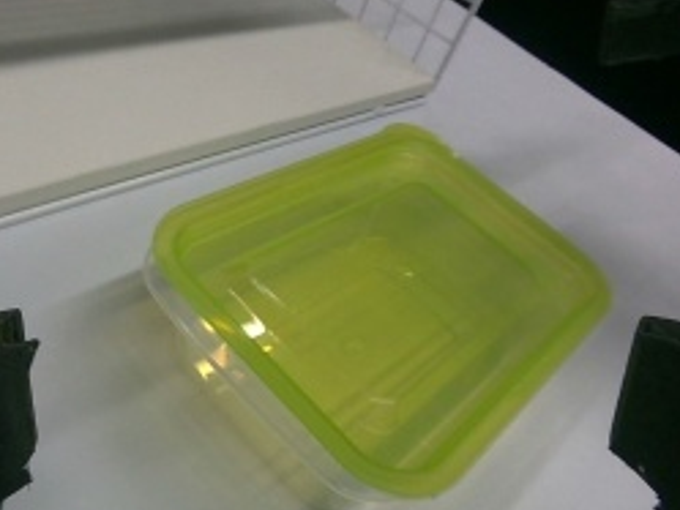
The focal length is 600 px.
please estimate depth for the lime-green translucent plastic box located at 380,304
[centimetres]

25.4 centimetres

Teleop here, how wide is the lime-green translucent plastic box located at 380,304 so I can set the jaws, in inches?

4.4 inches

